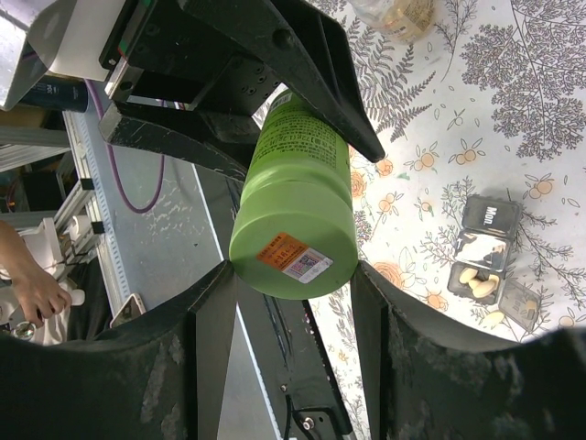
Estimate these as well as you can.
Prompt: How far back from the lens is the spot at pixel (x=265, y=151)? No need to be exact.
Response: Approximately 160 millimetres.

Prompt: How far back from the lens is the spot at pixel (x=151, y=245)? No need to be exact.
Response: Approximately 672 millimetres.

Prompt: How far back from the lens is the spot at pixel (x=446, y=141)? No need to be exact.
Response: Approximately 318 millimetres.

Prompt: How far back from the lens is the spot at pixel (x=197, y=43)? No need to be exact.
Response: Approximately 162 millimetres.

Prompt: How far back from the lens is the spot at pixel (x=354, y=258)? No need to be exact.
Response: Approximately 133 millimetres.

